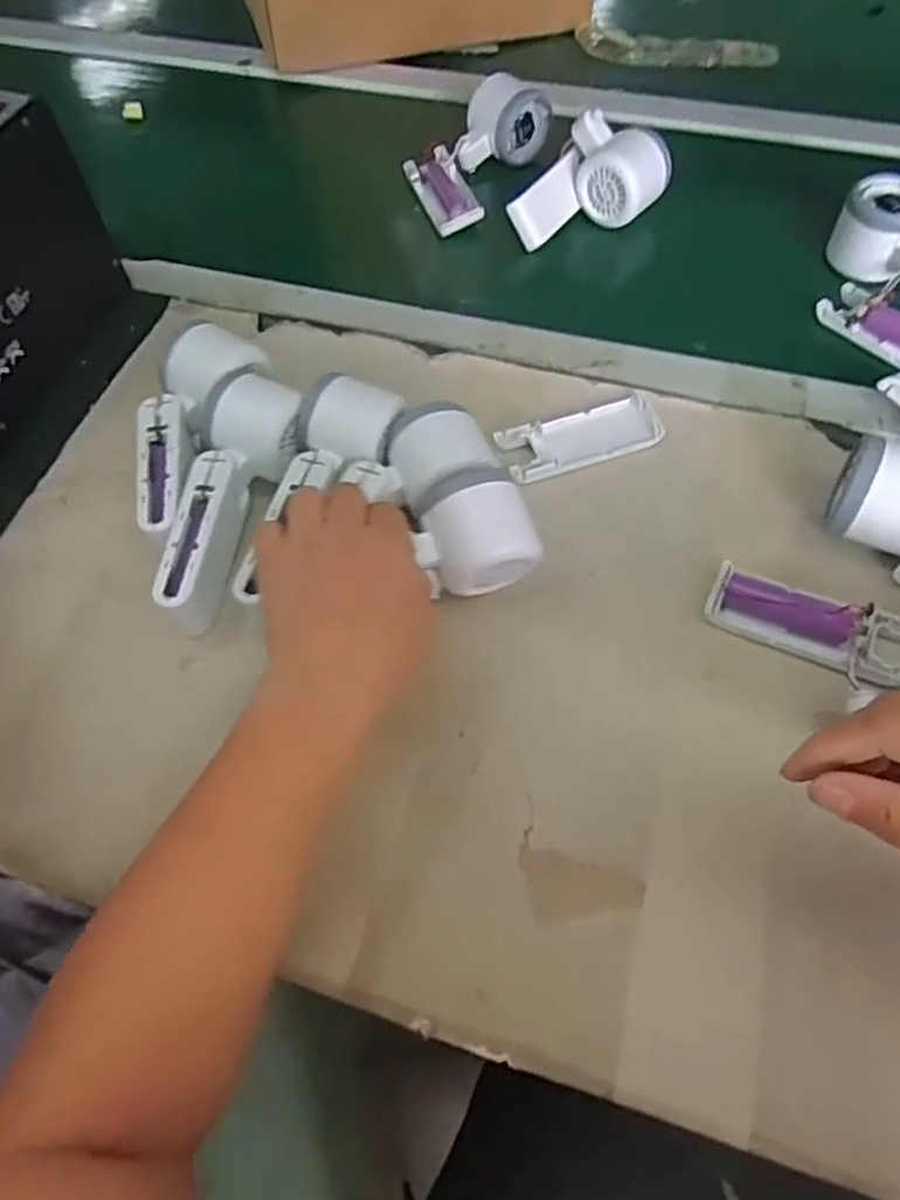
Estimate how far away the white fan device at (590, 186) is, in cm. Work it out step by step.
Edges: (630, 127), (529, 253)
Actual size ≈ 12.6 cm
Size in the image = √((630 − 529)² + (253 − 127)²) = 161 px
Focal length ≈ 760 px
Distance from the camera = focal length × actual size / size in the image = 760 × 12.6 / 161 = 59.5 cm
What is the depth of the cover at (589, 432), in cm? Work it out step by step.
Edges: (509, 466), (661, 422)
Actual size ≈ 10.3 cm
Size in the image = √((661 − 509)² + (466 − 422)²) = 158 px
Distance from the camera = focal length × actual size / size in the image = 760 × 10.3 / 158 = 49.5 cm
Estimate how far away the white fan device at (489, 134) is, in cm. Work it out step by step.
Edges: (540, 92), (423, 212)
Actual size ≈ 14.0 cm
Size in the image = √((540 − 423)² + (212 − 92)²) = 168 px
Distance from the camera = focal length × actual size / size in the image = 760 × 14.0 / 168 = 63.3 cm
